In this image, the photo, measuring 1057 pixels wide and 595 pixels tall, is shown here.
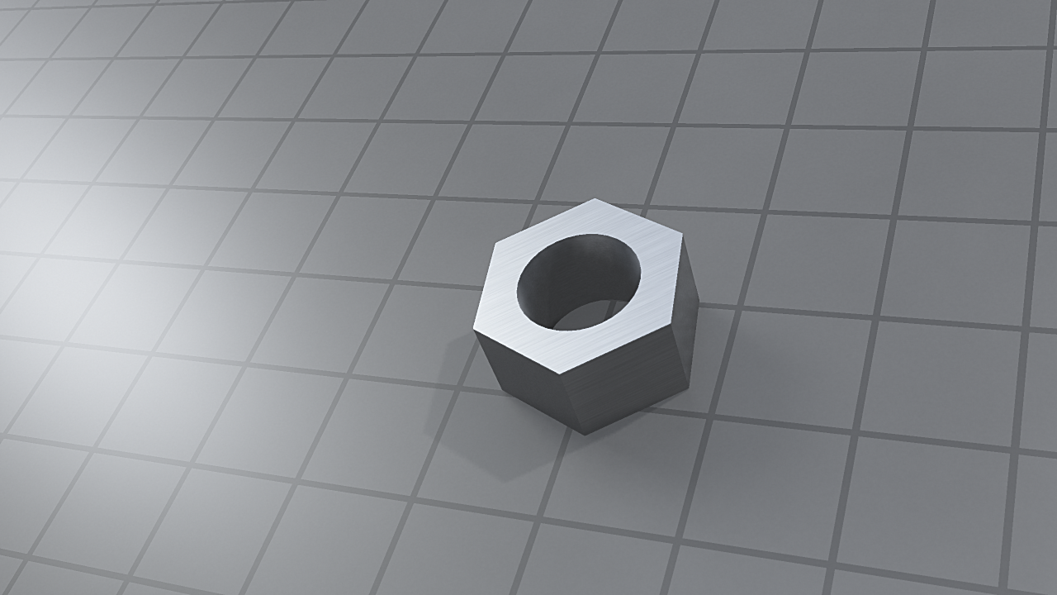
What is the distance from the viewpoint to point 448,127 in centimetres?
30.5

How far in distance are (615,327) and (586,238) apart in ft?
0.09

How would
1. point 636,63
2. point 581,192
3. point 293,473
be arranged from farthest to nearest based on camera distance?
point 636,63 → point 581,192 → point 293,473

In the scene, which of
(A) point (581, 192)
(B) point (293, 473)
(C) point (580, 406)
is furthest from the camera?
(A) point (581, 192)

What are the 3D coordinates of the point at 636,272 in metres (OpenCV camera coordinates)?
(0.021, -0.005, 0.239)

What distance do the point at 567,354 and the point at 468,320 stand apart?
0.05m

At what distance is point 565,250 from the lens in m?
0.24

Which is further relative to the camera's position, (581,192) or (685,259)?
(581,192)

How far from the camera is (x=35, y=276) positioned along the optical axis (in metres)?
0.31

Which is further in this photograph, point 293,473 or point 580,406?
point 293,473

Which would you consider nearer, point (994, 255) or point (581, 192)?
point (994, 255)

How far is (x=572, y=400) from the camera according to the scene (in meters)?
0.22

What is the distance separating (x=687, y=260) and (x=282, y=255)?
0.11 metres

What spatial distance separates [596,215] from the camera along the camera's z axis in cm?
24.1

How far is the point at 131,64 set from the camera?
36.7 cm

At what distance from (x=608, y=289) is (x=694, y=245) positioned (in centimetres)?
2.2

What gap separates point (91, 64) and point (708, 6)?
0.19 metres

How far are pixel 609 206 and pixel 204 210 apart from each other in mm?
121

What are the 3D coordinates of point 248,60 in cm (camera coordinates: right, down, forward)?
(-8.2, -6.9, 35.1)

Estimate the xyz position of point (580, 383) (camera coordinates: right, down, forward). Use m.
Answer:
(0.009, 0.016, 0.220)

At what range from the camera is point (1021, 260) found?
0.23 m

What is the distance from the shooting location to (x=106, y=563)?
0.24 meters

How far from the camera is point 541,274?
0.24m
